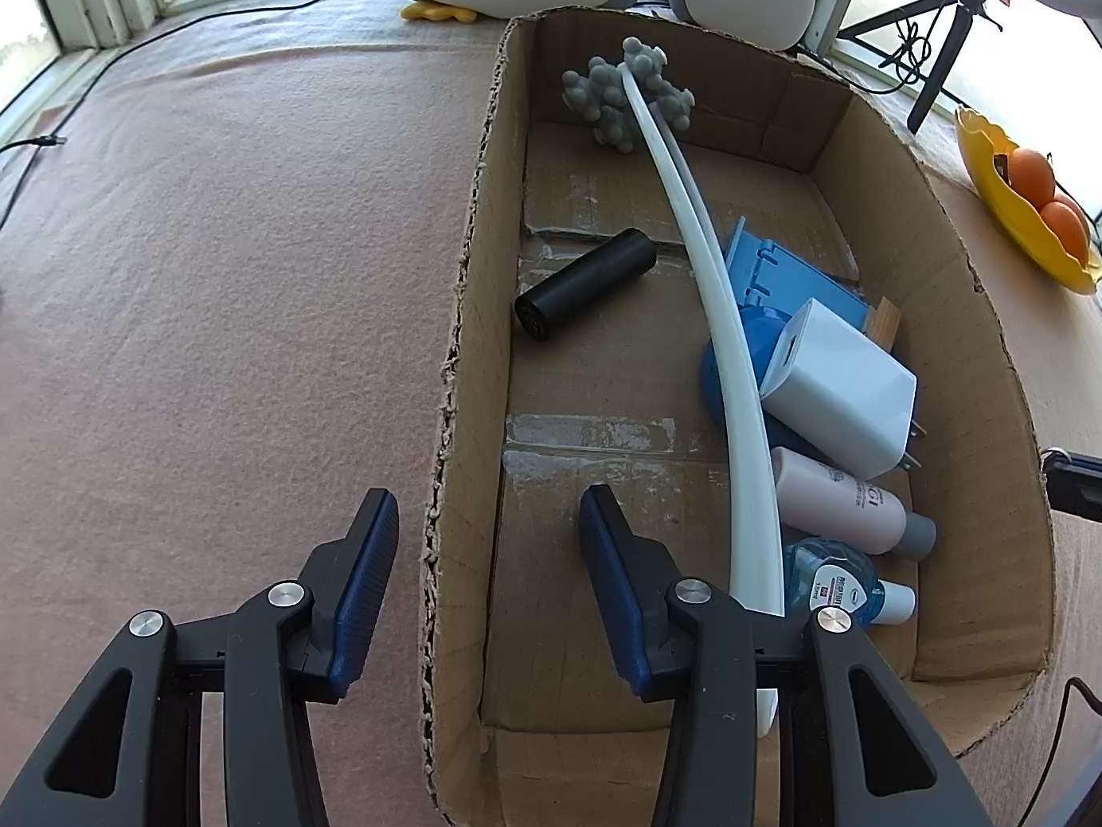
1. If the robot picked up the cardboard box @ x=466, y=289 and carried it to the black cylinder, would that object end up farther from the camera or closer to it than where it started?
farther
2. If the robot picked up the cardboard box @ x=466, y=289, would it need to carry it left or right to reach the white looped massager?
right
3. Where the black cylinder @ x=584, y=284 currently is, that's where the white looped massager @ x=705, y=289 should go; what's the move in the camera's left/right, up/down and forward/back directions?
2.9cm to the left, then 0.5cm up, then 2.5cm forward
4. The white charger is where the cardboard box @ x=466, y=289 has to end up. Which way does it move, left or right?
right
